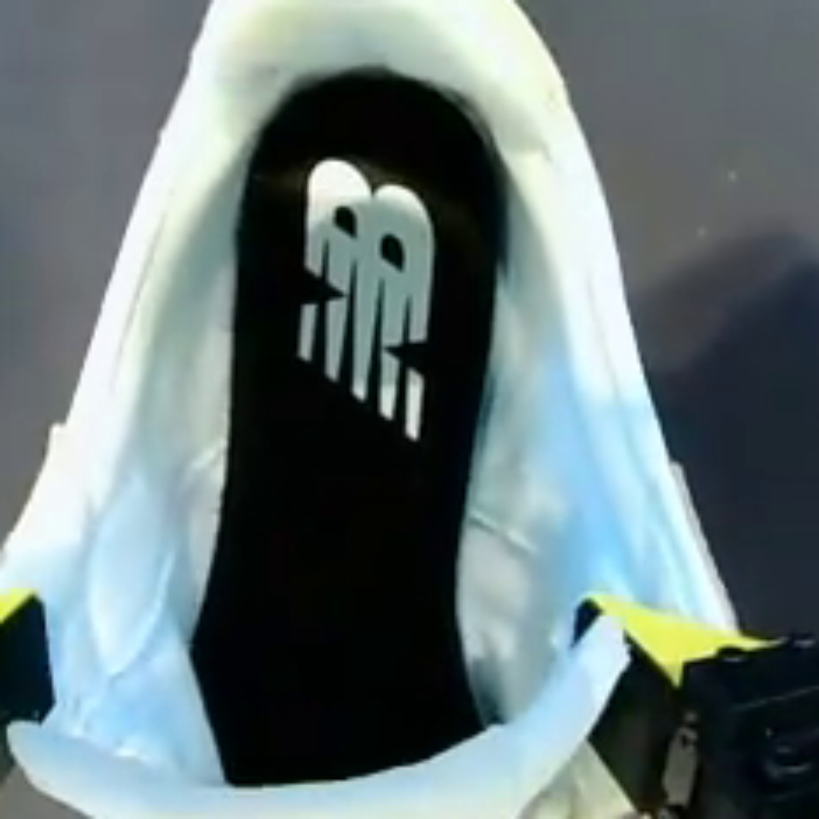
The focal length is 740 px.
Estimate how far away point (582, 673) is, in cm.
8.0
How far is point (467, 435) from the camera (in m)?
0.158
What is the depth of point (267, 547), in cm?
16.0
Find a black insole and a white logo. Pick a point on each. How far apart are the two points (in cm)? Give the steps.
Black insole: pixel (327, 558), depth ~ 15.9 cm
White logo: pixel (362, 292), depth ~ 16.1 cm
Gap in the image plane ~ 6.0 cm
Depth gap = 16.1 - 15.9 = 0.2 cm
Total distance = sqrt(gap in the image plane**2 + depth gap**2) = sqrt(6.0**2 + 0.2**2) = 6.0 cm
